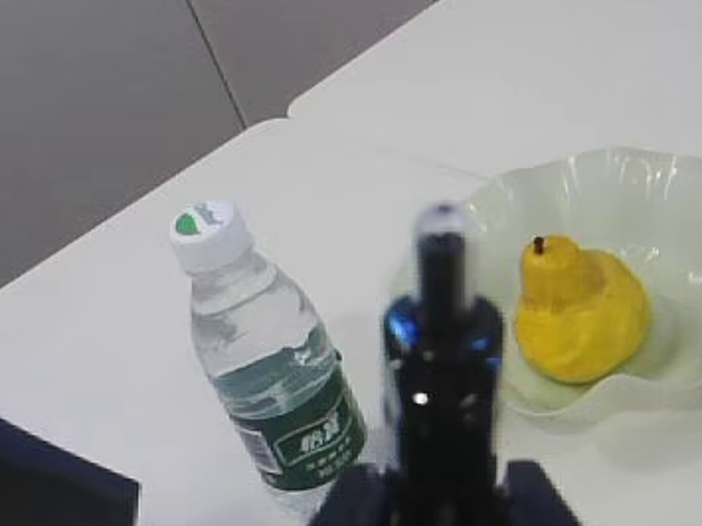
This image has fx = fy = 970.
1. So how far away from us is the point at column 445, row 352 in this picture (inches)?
3.7 in from the camera.
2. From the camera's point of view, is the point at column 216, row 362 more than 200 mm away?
yes
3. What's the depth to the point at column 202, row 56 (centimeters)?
That's 123.1 cm.
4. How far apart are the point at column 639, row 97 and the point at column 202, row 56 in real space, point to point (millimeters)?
My estimate is 643 mm.
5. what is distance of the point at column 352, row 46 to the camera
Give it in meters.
Maybe 1.368 m.
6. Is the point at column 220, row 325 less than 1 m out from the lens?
yes
